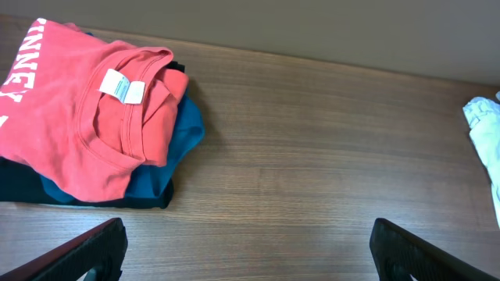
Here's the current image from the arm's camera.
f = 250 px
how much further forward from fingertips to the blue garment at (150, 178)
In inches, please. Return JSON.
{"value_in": 8.7}

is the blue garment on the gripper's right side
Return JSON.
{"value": false}

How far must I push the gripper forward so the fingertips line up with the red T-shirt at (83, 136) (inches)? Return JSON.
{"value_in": 8.2}

